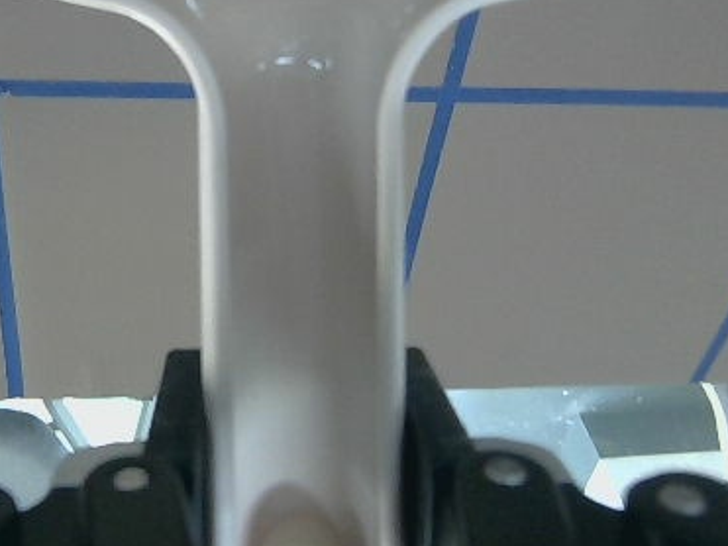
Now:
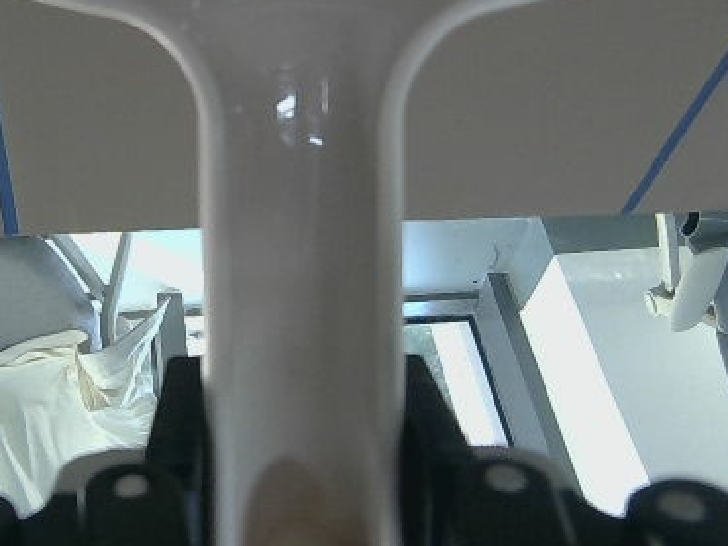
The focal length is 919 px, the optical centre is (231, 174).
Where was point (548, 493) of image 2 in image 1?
on the gripper
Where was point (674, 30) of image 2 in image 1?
out of view
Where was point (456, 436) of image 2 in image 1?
on the gripper
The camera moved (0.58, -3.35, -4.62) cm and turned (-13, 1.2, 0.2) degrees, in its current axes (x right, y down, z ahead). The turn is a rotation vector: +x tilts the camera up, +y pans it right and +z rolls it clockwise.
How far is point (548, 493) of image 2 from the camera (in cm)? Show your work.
Same point in image 1: it moves with the camera, so can't triangulate
Depth ≈ 10.7 cm
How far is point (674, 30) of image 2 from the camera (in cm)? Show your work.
Same point in image 1: out of view, so can't triangulate
Depth ≈ 57.8 cm
